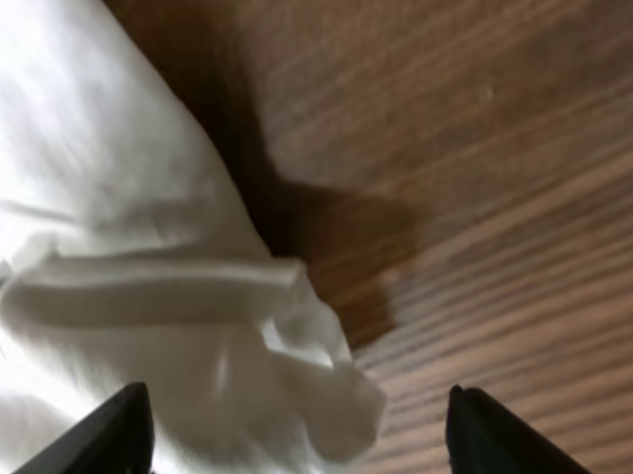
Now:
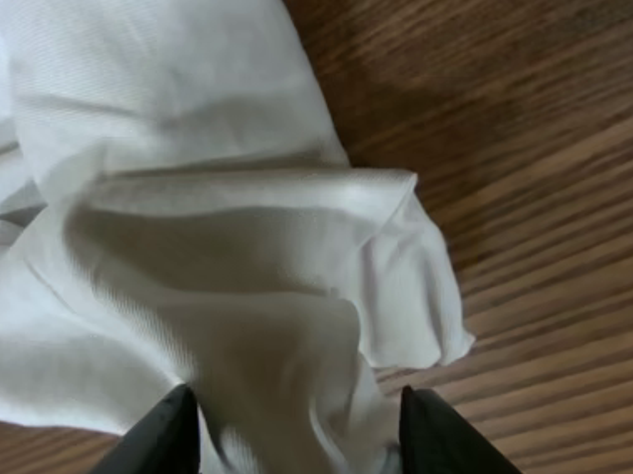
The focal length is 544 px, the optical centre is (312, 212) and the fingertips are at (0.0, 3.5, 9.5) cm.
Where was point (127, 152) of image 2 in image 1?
[71, 244]
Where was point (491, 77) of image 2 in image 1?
[381, 180]
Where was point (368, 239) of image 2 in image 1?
[268, 316]
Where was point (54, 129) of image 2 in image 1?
[13, 225]
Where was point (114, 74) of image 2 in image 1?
[57, 189]
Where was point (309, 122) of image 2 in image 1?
[223, 219]
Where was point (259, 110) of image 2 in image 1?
[178, 211]
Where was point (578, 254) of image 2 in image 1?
[472, 328]
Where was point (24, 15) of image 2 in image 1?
out of view
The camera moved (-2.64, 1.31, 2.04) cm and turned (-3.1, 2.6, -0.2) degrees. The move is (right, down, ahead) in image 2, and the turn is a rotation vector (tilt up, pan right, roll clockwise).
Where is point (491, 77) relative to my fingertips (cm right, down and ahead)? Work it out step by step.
Match in image 1: (381, 180)
Lens distortion: small
Without the rotation = (381, 180) rotated by (3.1, -2.6, 0.2) degrees = (356, 151)
Shift in x = 356 − 491 = -135 px
Pixels from centre = 356 − 312 = 44 px
Depth = (focal length × move right − pixels from centre × move ahead) ÷ shift = (544 × (-2.64) − 44 × 2.04) ÷ (-135) = (-1436.16 − 89.76) ÷ (-135) = -1525.92 ÷ (-135) = 11.3 cm
Right of the camera = (x − centre x) × depth ÷ focal length = (491 − 312) × 11.3 ÷ 544 = 3.7 cm
Down from the camera = (y − centre y) × depth ÷ focal length = (77 − 212) × 11.3 ÷ 544 = -2.8 cm
From the fingertips = (right, down, depth) − fingertips = (3.7, -2.8, 11.3) − (0.0, 3.5, 9.5) = (3.7, -6.3, 1.8) cm
If I closed now, would that point be between the fingertips? no
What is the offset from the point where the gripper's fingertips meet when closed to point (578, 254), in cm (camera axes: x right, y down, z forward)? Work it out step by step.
Match in image 1: (472, 328)
Lens distortion: small
Without the rotation = (472, 328) rotated by (3.1, -2.6, 0.2) degrees = (444, 297)
Shift in x = 444 − 578 = -134 px
Pixels from centre = 444 − 312 = 132 px
Depth = (focal length × move right − pixels from centre × move ahead) ÷ shift = (544 × (-2.64) − 132 × 2.04) ÷ (-134) = (-1436.16 − 269.28) ÷ (-134) = -1705.44 ÷ (-134) = 12.7 cm
Right of the camera = (x − centre x) × depth ÷ focal length = (578 − 312) × 12.7 ÷ 544 = 6.2 cm
Down from the camera = (y − centre y) × depth ÷ focal length = (254 − 212) × 12.7 ÷ 544 = 1.0 cm
From the fingertips = (right, down, depth) − fingertips = (6.2, 1.0, 12.7) − (0.0, 3.5, 9.5) = (6.2, -2.5, 3.2) cm
If I closed now, would that point be between the fingertips? no
